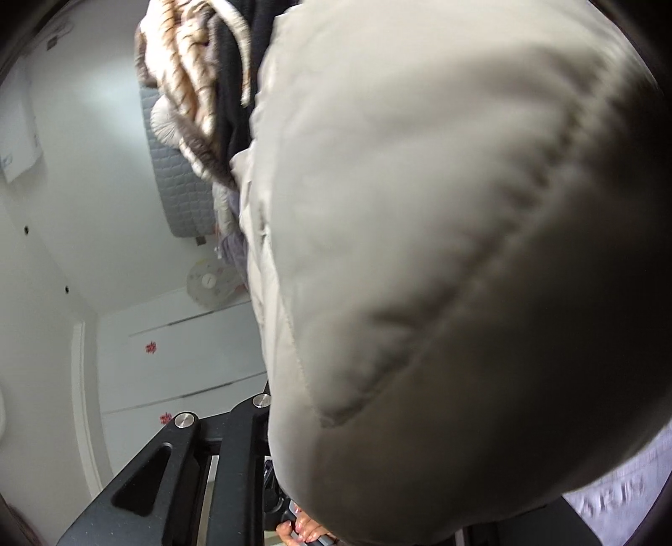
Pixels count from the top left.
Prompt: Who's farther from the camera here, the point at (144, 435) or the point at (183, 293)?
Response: the point at (183, 293)

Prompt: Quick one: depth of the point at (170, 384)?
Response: about 5.6 ft

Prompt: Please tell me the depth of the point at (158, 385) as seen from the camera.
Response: about 5.5 ft

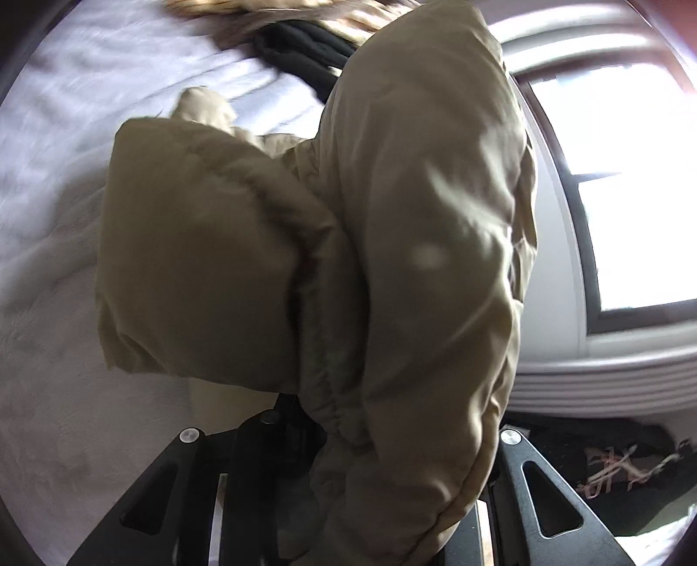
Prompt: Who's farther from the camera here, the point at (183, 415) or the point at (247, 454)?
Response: the point at (183, 415)

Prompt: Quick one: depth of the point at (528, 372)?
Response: about 2.6 ft

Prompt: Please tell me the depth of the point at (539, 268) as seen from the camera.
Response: about 2.8 ft

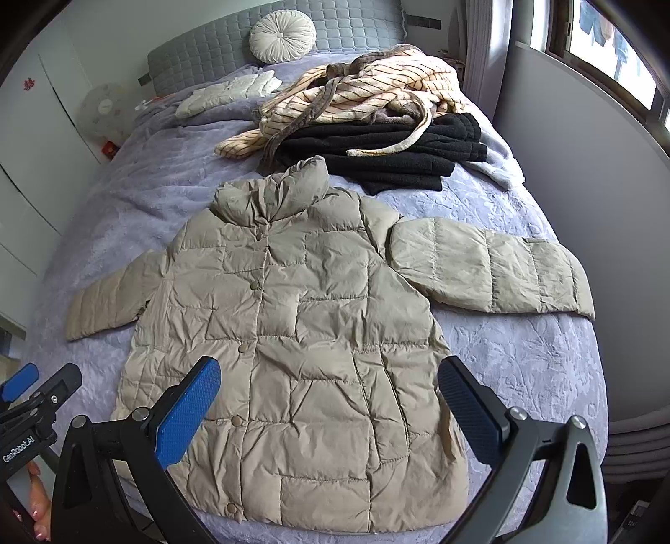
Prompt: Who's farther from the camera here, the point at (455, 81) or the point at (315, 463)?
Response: the point at (455, 81)

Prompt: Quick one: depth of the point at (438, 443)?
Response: about 0.8 ft

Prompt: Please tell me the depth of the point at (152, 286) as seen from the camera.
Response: about 1.3 ft

